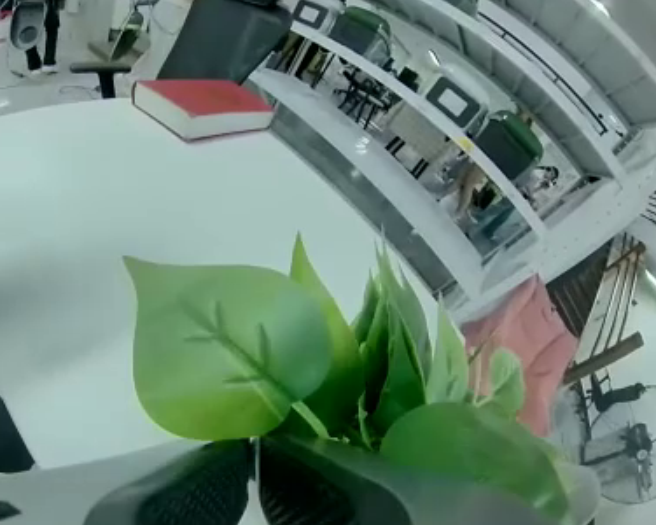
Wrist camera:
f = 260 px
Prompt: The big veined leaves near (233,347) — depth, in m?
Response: 0.087m.

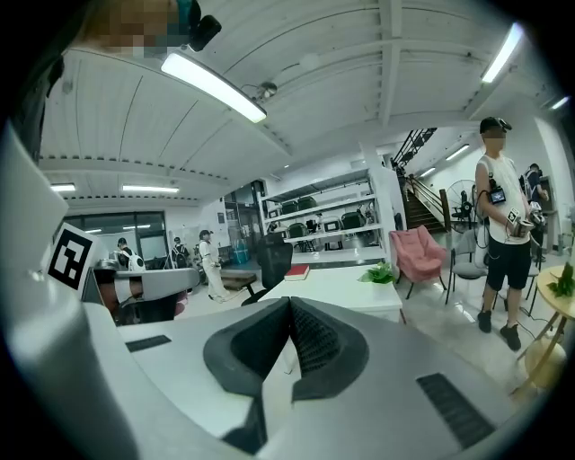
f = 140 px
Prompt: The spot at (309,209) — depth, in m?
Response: 2.110m.

